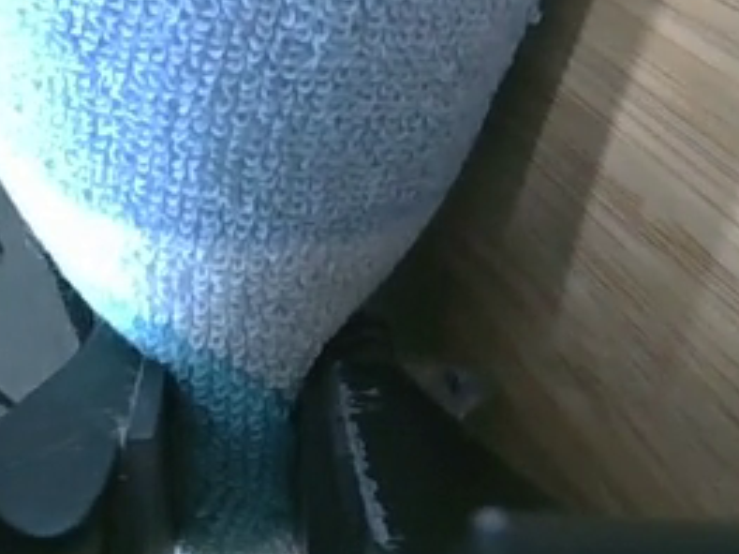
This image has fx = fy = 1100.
[request] Let me know the depth of the rolled blue towel near (259, 40). Roughly is fine.
[reply] 9 centimeters
[request] distance camera the spot at (400, 428)
Roughly is fine.
[reply] 10 centimeters
[request] Let me know the depth of the spot at (625, 400). Roughly is fine.
[reply] 11 centimeters
[request] does the spot at (729, 229) exceed 5 centimeters in distance from the camera
Return a boolean.
[reply] true
[request] What depth would a depth sensor at the camera report for the spot at (658, 274)? Roughly is fine.
[reply] 11 centimeters
[request] Find the distance between the spot at (178, 546) and the rolled blue towel near (259, 40). Roughly is fine.
[reply] 5 centimeters
[request] Is the spot at (175, 355) or the spot at (122, 530) the nearer one?
[reply] the spot at (122, 530)
[request] Distance from the spot at (400, 428) to the spot at (122, 530)? Roughly is fine.
[reply] 3 centimeters
